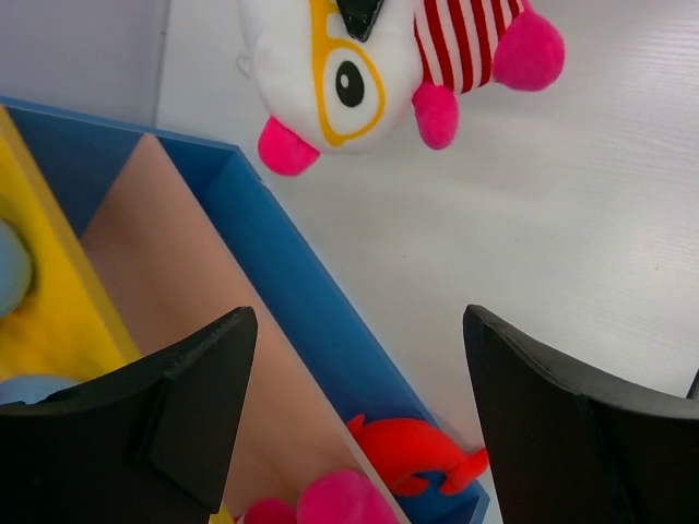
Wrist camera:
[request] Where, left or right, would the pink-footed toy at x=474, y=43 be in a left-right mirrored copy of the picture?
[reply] left
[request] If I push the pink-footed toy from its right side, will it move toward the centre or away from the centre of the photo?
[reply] toward the centre
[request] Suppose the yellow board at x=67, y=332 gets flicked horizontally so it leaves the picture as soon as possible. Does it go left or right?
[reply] left
